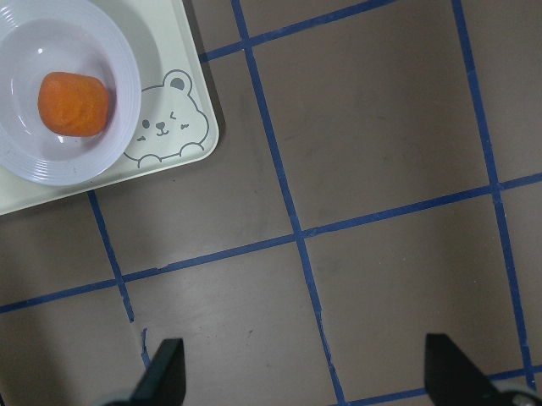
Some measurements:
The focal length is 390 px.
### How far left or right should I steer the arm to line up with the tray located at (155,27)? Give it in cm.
Best guess: 15.2 centimeters left.

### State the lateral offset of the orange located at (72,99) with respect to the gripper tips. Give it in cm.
22.9 centimeters left, approximately.

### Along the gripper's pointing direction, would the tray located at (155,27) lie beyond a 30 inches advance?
No.

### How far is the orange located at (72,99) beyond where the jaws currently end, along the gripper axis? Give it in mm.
275 millimeters forward.

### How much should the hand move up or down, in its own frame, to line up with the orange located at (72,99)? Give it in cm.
Move 14.5 centimeters up.

